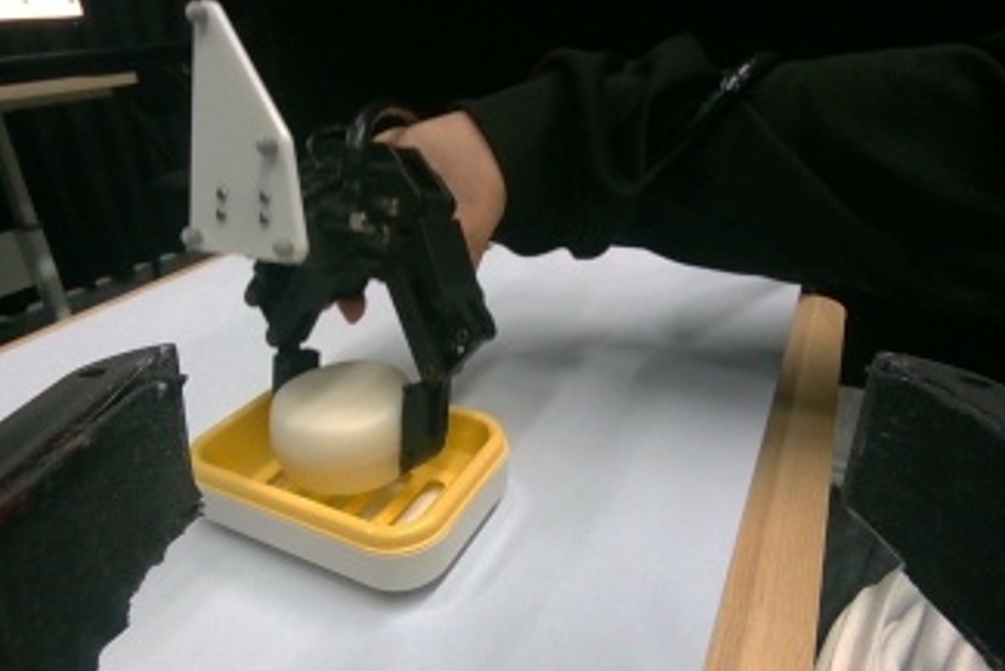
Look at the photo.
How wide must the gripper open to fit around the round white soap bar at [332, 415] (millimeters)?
roughly 55 millimeters

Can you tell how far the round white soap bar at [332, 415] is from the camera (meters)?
roughly 0.278 meters

